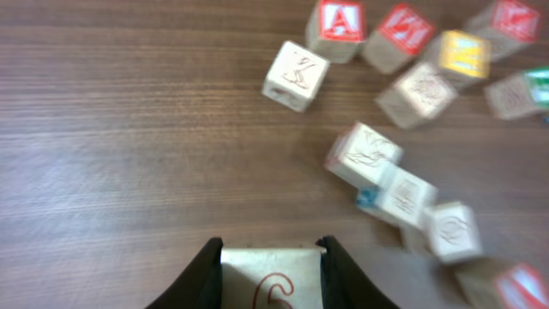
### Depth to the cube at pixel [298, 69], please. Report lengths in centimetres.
17.1

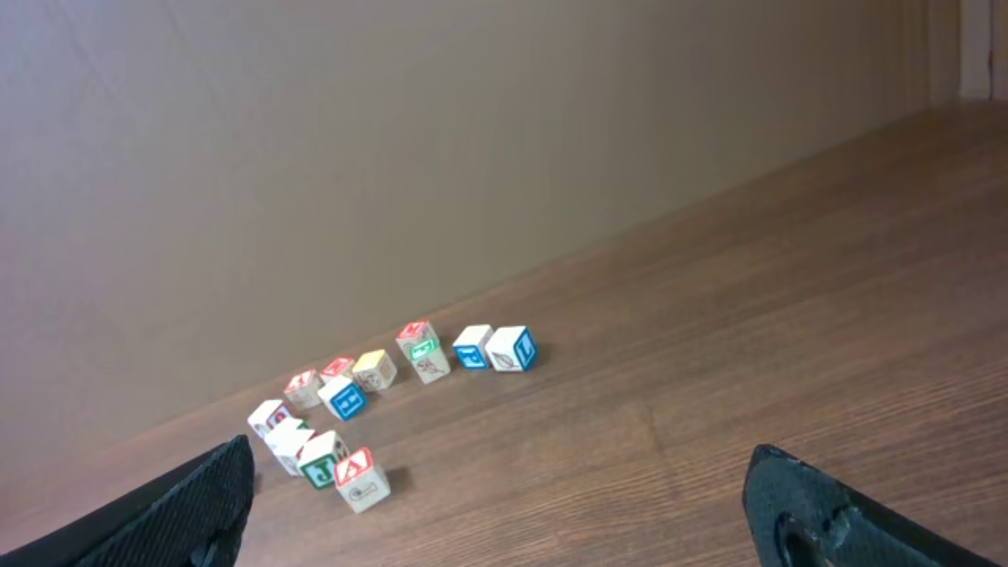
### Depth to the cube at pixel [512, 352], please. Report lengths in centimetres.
44.2

